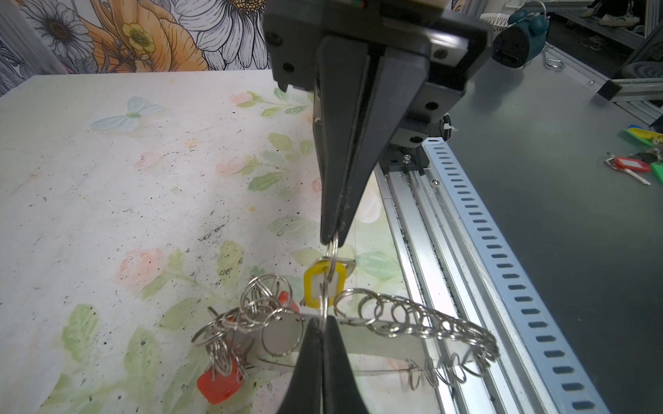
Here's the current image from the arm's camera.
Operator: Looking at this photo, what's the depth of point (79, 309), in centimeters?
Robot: Roughly 22.5 cm from the viewpoint.
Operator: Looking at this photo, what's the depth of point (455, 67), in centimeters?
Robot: Roughly 11.0 cm from the viewpoint.
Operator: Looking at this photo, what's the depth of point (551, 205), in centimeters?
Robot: Roughly 30.4 cm from the viewpoint.
